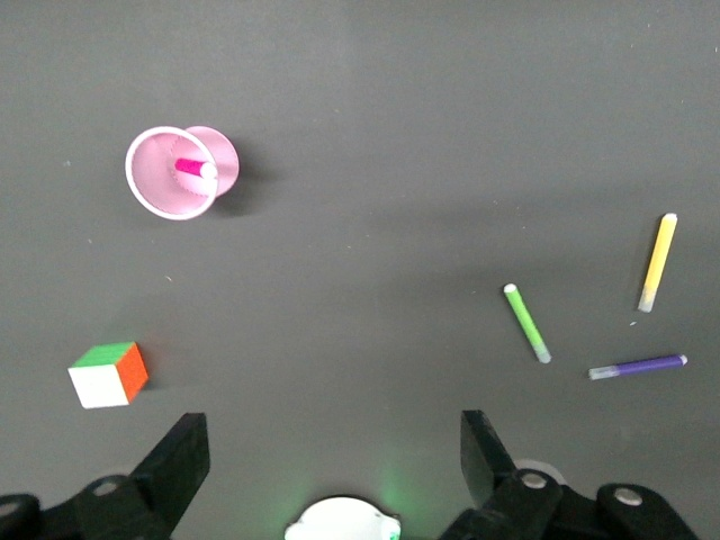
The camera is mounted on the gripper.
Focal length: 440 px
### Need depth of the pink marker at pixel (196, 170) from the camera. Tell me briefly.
That's 0.45 metres.

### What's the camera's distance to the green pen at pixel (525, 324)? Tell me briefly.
Close to 0.58 metres.

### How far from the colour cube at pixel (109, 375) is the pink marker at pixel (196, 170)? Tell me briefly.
They're about 0.30 metres apart.

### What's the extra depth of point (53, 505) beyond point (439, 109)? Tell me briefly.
Depth difference is 0.22 metres.

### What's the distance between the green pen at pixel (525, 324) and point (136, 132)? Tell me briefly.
~0.54 metres

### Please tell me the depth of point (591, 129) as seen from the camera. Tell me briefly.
0.50 metres, roughly.

